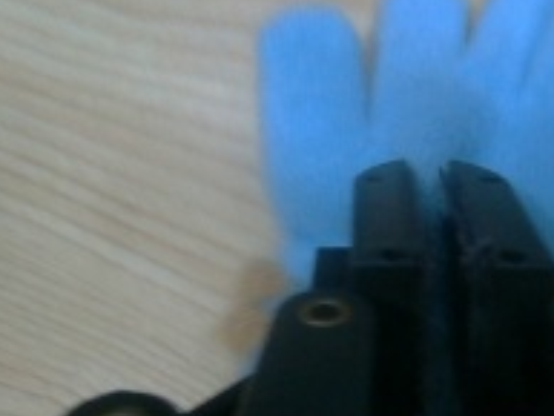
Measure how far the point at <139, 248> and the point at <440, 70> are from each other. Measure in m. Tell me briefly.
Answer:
Somewhere around 0.073 m.
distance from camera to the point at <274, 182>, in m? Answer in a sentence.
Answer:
I'd say 0.126 m.
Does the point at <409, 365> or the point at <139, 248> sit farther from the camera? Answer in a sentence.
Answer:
That's the point at <139, 248>.
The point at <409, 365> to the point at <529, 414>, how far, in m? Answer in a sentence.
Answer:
The distance is about 0.016 m.
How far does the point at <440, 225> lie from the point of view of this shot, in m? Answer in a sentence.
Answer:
I'd estimate 0.094 m.
